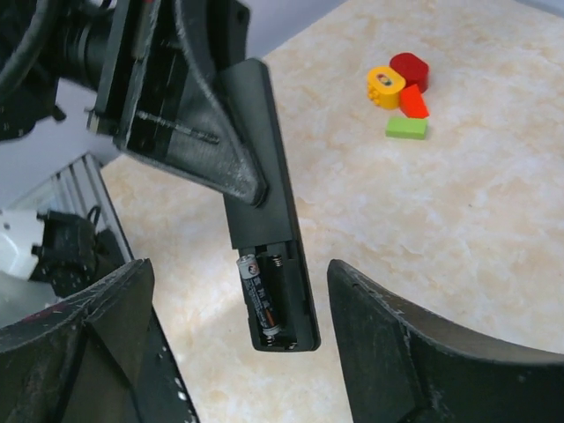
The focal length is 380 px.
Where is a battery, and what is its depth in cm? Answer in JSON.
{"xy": [248, 268], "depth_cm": 19.2}
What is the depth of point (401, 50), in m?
0.605
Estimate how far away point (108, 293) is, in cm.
10.4
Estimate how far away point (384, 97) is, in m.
0.540
